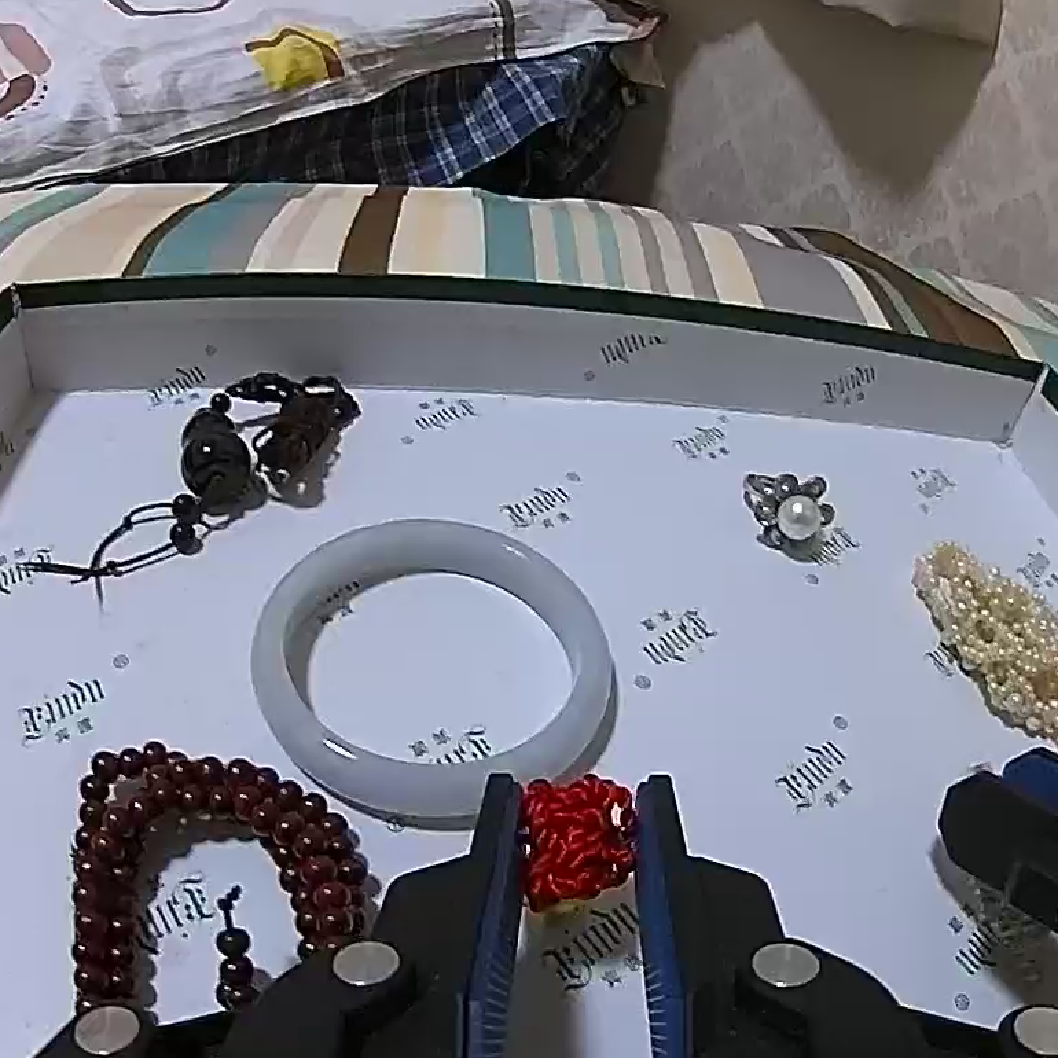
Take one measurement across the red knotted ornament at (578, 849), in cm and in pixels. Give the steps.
Real size ≈ 1.8 cm
Edges: (578, 778), (578, 903)
Size in the image = 903 − 778 = 125 px
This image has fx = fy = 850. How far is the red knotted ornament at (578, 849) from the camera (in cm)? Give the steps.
Distance from the camera = focal length × real size ÷ size in the image = 850 × 1.8 ÷ 125 = 12.2 cm
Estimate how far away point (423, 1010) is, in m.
0.074
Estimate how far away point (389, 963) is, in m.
0.077
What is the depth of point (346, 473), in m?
0.200
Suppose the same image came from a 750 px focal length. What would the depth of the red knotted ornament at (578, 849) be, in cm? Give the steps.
Distance from the camera = focal length × real size ÷ size in the image = 750 × 1.8 ÷ 125 = 10.8 cm
